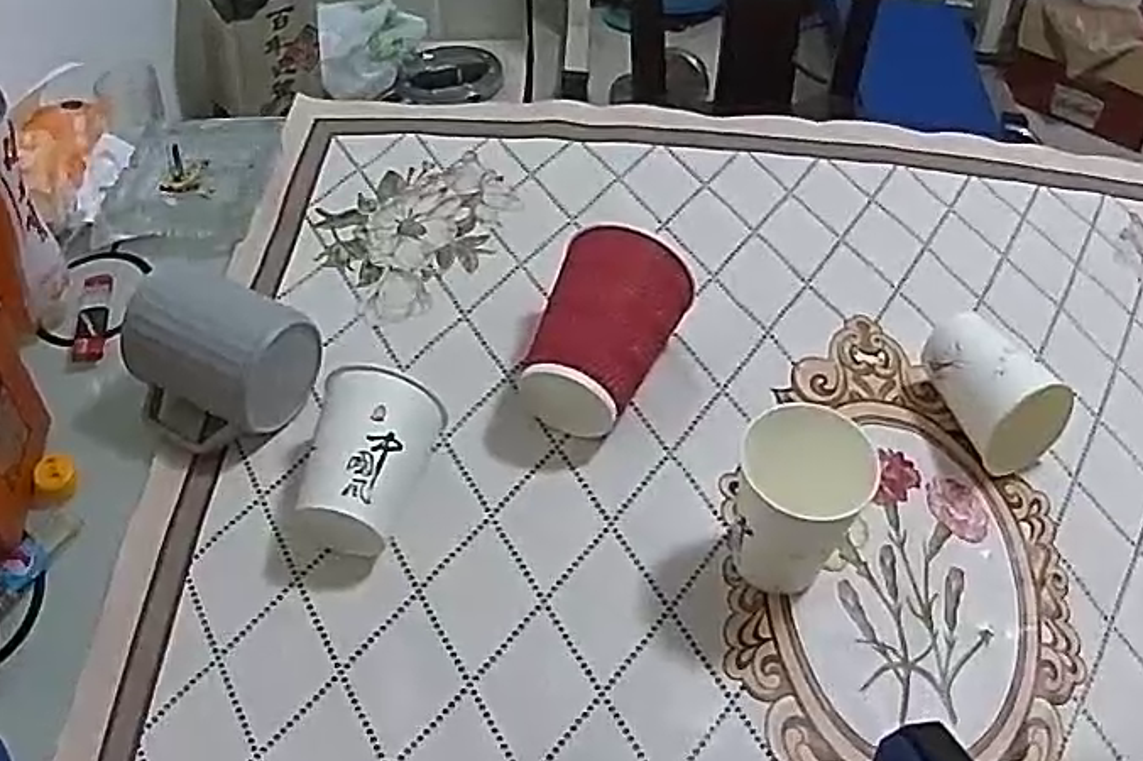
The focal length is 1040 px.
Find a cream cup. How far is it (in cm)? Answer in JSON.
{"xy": [800, 498], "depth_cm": 48.7}
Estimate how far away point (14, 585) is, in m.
0.578
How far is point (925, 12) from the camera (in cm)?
188.9
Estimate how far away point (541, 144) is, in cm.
82.6
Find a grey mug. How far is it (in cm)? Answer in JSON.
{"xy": [220, 352], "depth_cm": 59.8}
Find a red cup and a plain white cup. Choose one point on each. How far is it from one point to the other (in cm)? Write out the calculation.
Red cup: at (599, 328), depth ~ 59.9 cm
Plain white cup: at (998, 388), depth ~ 55.6 cm
Difference across the image ~ 24.3 cm
Depth difference = 59.9 - 55.6 = 4.3 cm
Total distance = sqrt(difference across the image**2 + depth difference**2) = sqrt(24.3**2 + 4.3**2) = 24.7 cm
